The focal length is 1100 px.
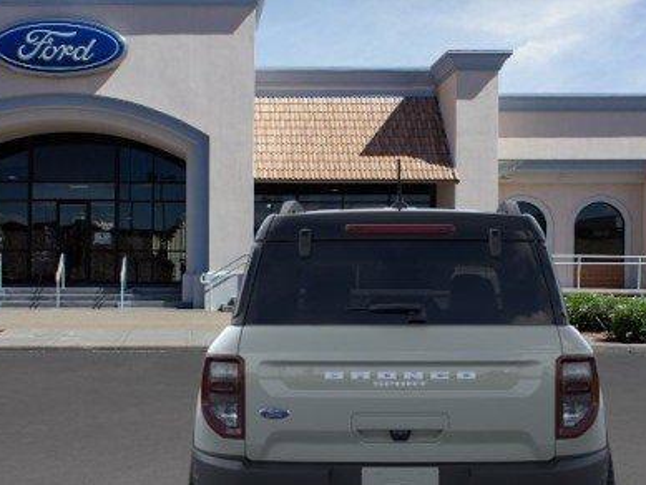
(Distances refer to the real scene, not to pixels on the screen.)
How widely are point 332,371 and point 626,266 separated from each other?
29867 mm

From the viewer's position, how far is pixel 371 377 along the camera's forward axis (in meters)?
4.57

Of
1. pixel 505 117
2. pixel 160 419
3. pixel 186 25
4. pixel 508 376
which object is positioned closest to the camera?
pixel 508 376

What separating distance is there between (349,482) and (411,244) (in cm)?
113

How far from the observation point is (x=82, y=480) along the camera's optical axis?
7767mm

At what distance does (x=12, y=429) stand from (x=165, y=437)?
161 centimetres

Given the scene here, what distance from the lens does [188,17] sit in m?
27.4

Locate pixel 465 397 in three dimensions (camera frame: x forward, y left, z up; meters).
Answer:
(4.54, -0.60, -0.65)

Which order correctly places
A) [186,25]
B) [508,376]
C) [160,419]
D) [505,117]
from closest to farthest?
[508,376], [160,419], [186,25], [505,117]

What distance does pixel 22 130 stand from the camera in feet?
97.4

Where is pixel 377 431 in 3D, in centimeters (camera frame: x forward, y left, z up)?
(458, -23, -79)

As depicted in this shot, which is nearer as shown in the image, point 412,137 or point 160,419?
point 160,419

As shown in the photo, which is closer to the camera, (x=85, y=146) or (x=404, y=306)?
(x=404, y=306)

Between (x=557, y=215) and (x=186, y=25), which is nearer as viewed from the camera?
(x=186, y=25)

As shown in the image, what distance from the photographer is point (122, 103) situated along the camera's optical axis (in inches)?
1085

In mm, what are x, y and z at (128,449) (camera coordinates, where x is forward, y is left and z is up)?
(8990, 1578, -1684)

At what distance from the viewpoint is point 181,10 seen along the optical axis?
2735 cm

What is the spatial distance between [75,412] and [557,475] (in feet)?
24.8

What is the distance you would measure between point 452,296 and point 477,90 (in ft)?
81.5

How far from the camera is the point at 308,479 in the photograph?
4.55 metres

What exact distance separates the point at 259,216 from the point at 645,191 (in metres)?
12.1

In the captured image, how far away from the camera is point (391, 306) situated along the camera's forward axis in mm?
4753

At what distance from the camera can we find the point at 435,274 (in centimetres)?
521
